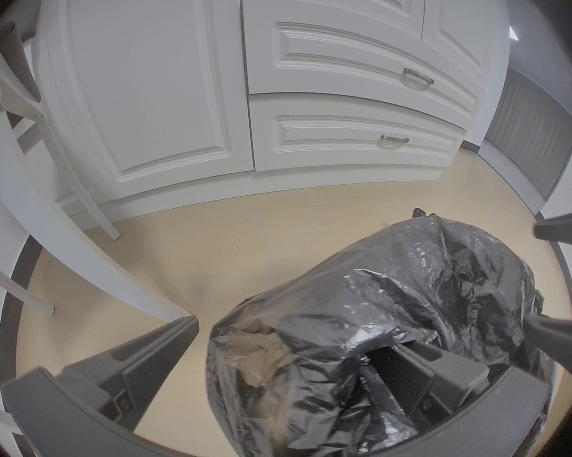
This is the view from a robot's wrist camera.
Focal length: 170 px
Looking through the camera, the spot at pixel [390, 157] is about 18.6 in away.
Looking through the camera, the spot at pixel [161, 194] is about 15.5 in away.
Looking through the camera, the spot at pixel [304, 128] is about 14.2 in away.
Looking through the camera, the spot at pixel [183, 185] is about 15.6 in away.
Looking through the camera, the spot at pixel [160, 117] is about 10.0 in away.
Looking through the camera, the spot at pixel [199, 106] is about 10.6 in away.
